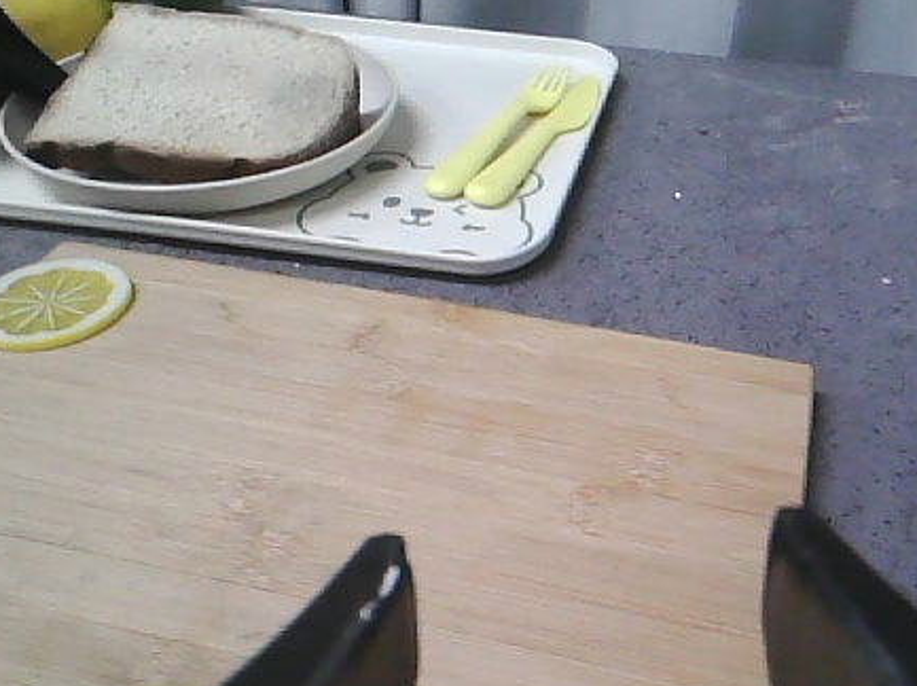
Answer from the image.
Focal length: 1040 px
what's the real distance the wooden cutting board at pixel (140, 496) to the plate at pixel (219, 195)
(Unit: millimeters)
around 184 millimeters
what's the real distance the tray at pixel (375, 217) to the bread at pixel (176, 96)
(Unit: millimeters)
around 110 millimeters
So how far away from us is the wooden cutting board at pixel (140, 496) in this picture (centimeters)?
around 33.9 centimeters
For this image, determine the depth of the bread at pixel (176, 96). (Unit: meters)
around 0.502 meters
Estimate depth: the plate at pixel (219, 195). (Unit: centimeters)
around 48.2 centimeters
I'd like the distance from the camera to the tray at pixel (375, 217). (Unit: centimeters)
around 50.6 centimeters
